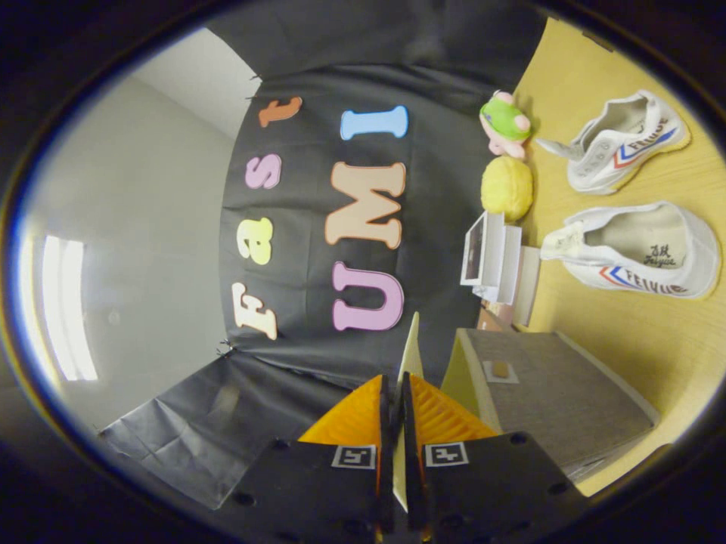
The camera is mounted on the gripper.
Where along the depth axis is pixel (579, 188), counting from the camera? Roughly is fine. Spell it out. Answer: twenty-one centimetres
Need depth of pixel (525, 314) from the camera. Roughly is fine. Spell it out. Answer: forty centimetres
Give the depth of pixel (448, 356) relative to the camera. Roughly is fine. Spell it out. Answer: ninety-six centimetres
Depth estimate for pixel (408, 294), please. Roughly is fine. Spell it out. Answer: ninety-seven centimetres
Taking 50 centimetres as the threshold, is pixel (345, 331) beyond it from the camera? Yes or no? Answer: yes
